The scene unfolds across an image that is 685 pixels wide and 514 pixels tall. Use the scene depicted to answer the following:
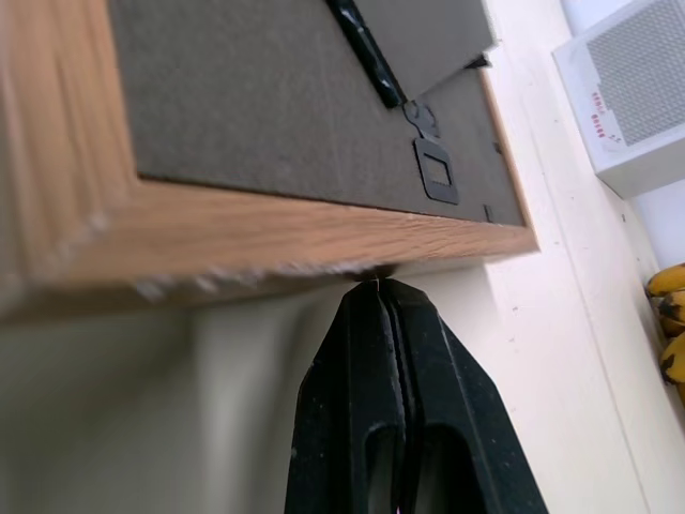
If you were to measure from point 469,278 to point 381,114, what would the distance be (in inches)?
3.73

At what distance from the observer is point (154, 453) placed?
0.236 ft

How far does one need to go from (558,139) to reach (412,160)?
0.318 m

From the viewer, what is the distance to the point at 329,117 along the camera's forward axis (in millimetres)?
72

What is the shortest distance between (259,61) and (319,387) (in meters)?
0.050

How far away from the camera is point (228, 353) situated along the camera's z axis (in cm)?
8.6

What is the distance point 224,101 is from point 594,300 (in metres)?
0.298

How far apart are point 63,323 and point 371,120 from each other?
66mm

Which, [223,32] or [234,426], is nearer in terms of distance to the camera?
[223,32]

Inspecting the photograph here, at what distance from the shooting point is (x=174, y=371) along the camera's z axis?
0.078 meters

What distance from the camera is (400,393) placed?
2.45 inches

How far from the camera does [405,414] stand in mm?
60

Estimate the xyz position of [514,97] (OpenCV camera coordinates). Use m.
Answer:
(0.128, -0.115, 0.304)

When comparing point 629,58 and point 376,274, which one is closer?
point 376,274

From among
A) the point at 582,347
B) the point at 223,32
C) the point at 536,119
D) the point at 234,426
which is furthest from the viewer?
the point at 536,119

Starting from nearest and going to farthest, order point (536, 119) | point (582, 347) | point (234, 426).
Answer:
1. point (234, 426)
2. point (582, 347)
3. point (536, 119)

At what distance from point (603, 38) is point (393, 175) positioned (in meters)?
0.477

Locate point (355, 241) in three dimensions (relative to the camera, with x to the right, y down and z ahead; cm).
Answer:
(0.3, -0.2, 7.0)

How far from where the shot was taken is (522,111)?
12.15 inches

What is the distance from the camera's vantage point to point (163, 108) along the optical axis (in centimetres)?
5.3

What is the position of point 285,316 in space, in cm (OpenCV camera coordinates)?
(-1.2, 1.4, 9.7)

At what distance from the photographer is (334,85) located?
77mm

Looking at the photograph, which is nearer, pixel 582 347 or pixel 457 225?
pixel 457 225
